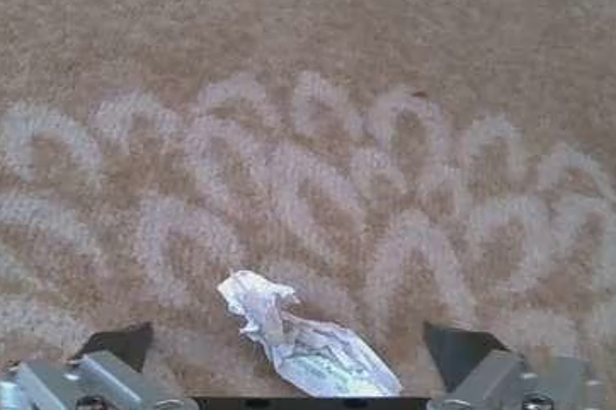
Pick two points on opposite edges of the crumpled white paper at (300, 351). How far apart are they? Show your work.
Physical span ≈ 2.2 cm
Edge pixels: (282, 378), (321, 322)
Apparent span = √((321 - 282)² + (378 - 322)²) = 68 px
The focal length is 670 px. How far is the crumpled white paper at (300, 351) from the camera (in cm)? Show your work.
Depth = focal length × physical span / apparent span = 670 × 2.2 / 68 = 21.7 cm
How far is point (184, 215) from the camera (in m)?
0.26
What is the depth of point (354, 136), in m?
0.30
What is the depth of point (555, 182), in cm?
30.7
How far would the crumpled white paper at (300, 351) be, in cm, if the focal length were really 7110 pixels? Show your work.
Depth = focal length × physical span / apparent span = 7110 × 2.2 / 68 = 230.0 cm
